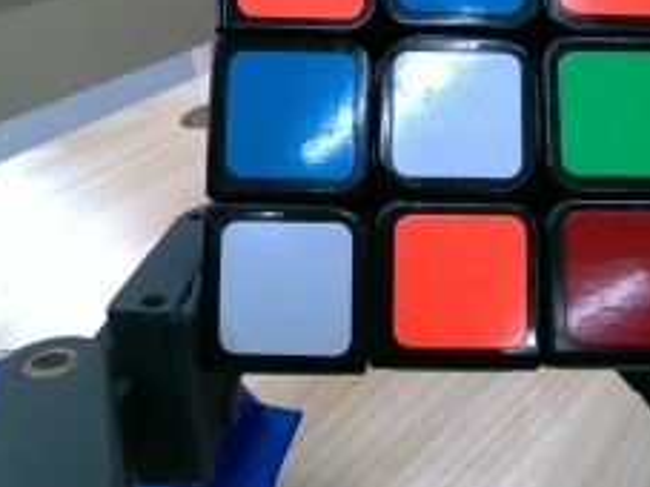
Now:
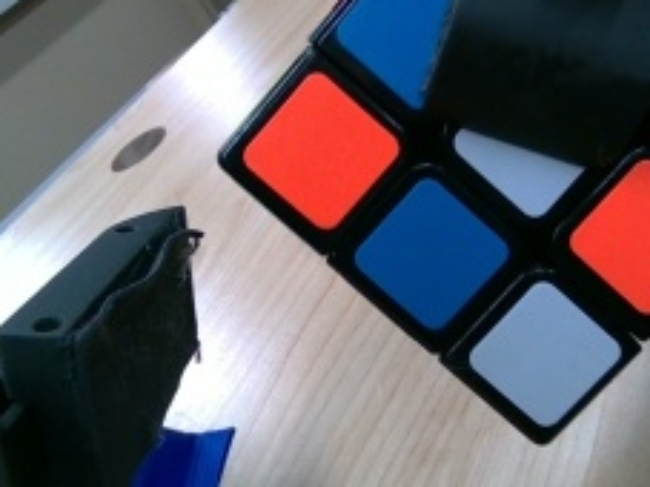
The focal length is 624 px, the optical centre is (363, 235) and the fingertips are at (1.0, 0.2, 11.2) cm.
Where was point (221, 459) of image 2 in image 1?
[286, 437]
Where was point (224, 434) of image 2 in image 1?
[291, 415]
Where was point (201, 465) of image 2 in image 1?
[265, 436]
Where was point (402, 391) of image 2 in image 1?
[444, 434]
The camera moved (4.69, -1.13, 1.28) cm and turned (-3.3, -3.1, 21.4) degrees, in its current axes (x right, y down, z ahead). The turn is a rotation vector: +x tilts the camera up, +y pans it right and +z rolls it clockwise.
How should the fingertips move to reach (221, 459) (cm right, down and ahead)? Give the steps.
Same point in image 1: (286, 437)
Lens distortion: small
With the camera's turn undone = (286, 437) rotated by (3.3, 3.1, -21.4) degrees = (391, 406)
Disparity in x = 391 - 221 = 170 px
Pixels from centre = 391 - 363 = 28 px
Depth = (focal length * move right - pixels from centre * move ahead) / disparity = (624 * 4.69 - 28 * 1.28) / 170 = (2926.56 - 35.84) / 170 = 2890.72 / 170 = 17.0 cm
Right of the camera = (x - centre x) * depth / focal length = (221 - 363) * 17.0 / 624 = -3.9 cm
Down from the camera = (y - centre y) * depth / focal length = (459 - 235) * 17.0 / 624 = 6.1 cm
Offset = (right, down, depth) - fingertips = (-3.9, 6.1, 17.0) - (1.0, 0.2, 11.2) = (-4.9, 5.9, 5.8) cm
Between the fingers? no
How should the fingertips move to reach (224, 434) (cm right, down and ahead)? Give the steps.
Same point in image 1: (291, 415)
Lens distortion: small
With the camera's turn undone = (291, 415) rotated by (3.3, 3.1, -21.4) degrees = (388, 385)
Disparity in x = 388 - 224 = 164 px
Pixels from centre = 388 - 363 = 25 px
Depth = (focal length * move right - pixels from centre * move ahead) / disparity = (624 * 4.69 - 25 * 1.28) / 164 = (2926.56 - 32) / 164 = 2894.56 / 164 = 17.6 cm
Right of the camera = (x - centre x) * depth / focal length = (224 - 363) * 17.6 / 624 = -3.9 cm
Down from the camera = (y - centre y) * depth / focal length = (434 - 235) * 17.6 / 624 = 5.6 cm
Offset = (right, down, depth) - fingertips = (-3.9, 5.6, 17.6) - (1.0, 0.2, 11.2) = (-4.9, 5.4, 6.4) cm
Between the fingers? no
